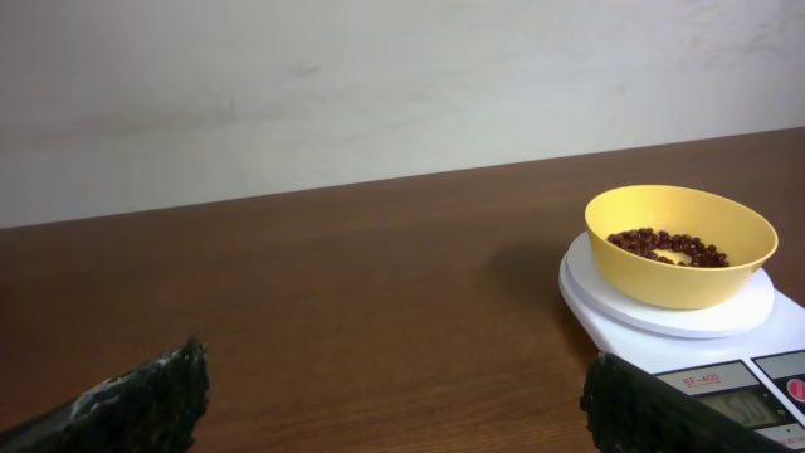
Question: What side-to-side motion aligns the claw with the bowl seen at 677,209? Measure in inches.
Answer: Right: 9.1 in

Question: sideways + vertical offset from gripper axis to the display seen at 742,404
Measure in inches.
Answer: Right: 8.0 in / down: 5.1 in

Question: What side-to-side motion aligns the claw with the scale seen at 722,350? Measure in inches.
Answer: Right: 8.4 in

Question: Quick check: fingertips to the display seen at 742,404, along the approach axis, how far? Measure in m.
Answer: About 0.100 m

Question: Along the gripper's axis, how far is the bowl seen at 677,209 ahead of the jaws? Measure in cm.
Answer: About 24.5 cm

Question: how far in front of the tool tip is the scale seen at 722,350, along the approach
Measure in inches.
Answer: About 5.4 in

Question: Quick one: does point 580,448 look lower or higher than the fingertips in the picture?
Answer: Lower

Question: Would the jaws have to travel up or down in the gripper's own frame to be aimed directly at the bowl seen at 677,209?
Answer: Down

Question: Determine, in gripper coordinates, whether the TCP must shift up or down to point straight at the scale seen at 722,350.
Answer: Down

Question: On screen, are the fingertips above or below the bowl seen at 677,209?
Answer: Below

